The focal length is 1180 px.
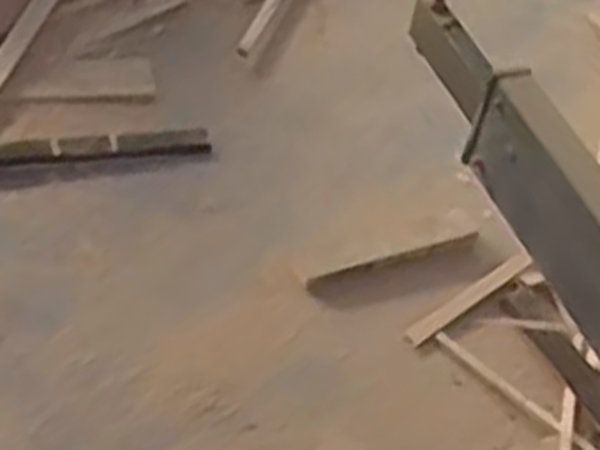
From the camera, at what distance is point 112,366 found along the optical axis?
6.173ft

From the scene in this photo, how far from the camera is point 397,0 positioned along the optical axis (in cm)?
254.2

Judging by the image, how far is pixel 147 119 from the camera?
2.229m

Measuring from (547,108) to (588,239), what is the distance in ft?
0.832

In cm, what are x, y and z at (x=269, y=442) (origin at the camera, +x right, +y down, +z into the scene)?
(-4.7, 33.9, 183.2)

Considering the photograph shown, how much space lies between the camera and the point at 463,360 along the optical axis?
1.945m

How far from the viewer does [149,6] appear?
2.568 m

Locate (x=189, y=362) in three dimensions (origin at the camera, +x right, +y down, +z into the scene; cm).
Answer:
(-17.9, 22.3, 190.5)

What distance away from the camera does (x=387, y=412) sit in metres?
1.877

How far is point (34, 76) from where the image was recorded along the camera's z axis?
237.0 cm

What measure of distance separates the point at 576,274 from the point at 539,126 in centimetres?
23.2

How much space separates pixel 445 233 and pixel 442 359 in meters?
0.325

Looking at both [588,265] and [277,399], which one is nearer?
[588,265]

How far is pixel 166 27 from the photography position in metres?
2.539

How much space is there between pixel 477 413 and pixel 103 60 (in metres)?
1.077

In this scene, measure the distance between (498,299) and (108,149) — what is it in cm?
74.9

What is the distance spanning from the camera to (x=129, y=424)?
5.991 feet

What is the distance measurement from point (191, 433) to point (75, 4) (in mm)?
1061

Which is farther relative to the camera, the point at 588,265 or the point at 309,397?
the point at 309,397

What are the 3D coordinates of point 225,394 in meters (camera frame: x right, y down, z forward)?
(-0.120, 0.272, 1.883)
